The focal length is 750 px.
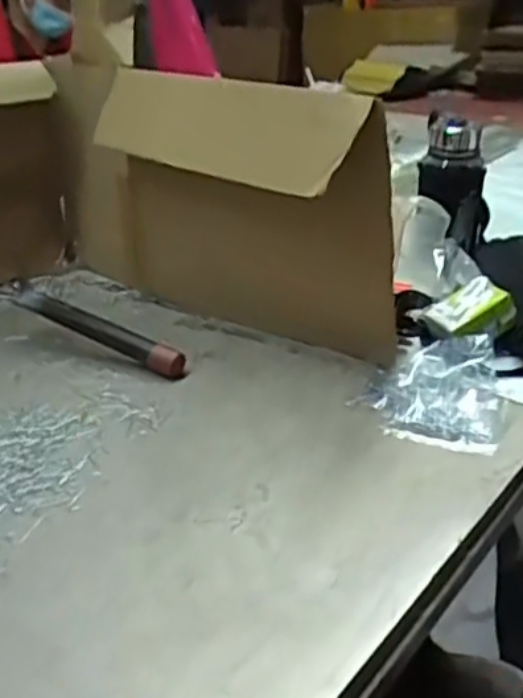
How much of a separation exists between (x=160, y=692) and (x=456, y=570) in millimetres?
208

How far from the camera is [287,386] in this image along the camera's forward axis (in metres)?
0.734

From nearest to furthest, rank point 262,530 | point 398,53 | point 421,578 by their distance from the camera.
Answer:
1. point 421,578
2. point 262,530
3. point 398,53

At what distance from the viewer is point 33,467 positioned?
2.055ft

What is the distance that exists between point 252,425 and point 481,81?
2.237 m

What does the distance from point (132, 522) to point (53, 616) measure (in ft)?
0.320

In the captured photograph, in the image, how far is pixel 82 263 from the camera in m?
1.044

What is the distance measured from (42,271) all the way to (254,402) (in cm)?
48.8

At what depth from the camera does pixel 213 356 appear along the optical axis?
0.787 metres

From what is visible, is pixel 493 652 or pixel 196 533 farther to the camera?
pixel 493 652

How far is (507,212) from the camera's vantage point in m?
1.285

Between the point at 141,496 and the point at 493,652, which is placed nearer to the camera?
the point at 141,496

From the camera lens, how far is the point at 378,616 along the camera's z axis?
0.461 metres

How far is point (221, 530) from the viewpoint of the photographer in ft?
1.774

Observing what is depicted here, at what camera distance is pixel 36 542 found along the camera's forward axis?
0.542m

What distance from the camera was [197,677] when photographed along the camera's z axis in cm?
42.6

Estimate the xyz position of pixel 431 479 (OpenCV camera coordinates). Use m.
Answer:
(0.131, 0.100, 0.576)

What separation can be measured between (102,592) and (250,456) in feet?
0.563

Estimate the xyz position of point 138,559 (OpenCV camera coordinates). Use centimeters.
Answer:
(-8.6, 14.7, 52.3)

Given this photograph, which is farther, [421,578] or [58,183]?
[58,183]

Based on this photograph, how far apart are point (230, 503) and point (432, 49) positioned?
7.714 ft

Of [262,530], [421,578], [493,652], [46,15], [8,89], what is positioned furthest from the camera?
[46,15]

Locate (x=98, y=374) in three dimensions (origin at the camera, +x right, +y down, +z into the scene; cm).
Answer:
(-16.5, 2.6, 76.8)
